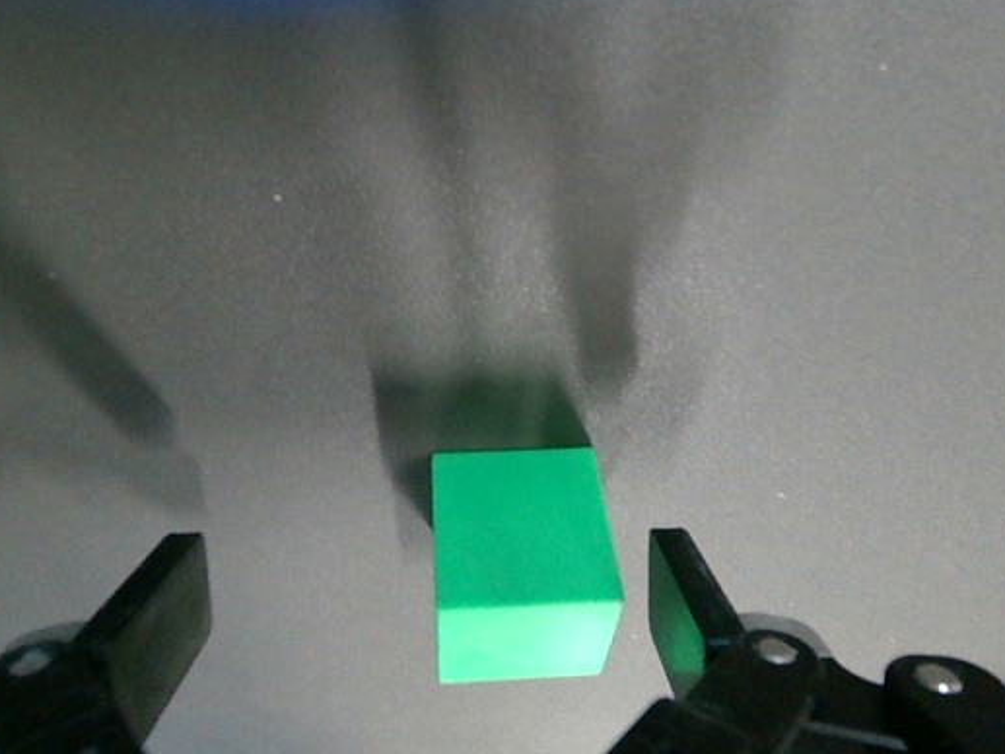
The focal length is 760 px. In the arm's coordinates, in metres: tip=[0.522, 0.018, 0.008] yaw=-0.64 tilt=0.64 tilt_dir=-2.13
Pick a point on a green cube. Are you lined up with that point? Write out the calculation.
Green cube: at (521, 556)
Spot straight below the gripper: (431, 580)
Error right in the image ≈ 0.019 m
Error up in the image ≈ 0.022 m
Image right, in the arm's axes = (cos(yaw), sin(yaw)) = (cos(-0.64), sin(-0.64)) = (0.802, -0.597)
Image up, in the arm's axes = (-sin(yaw), cos(yaw)) = (0.597, 0.802)
Move = error right · image right + error up · image up = 0.019 · (0.802, -0.597) + 0.022 · (0.597, 0.802) = (0.028, 0.006) m
New position = tip + move = (0.522, 0.018) + (0.028, 0.006) = (0.550, 0.024) m
Length of the move = √(0.028² + 0.006²) = 0.029 m
Lined up (within 0.02 m)? 0.029 ≥ 0.02, so no
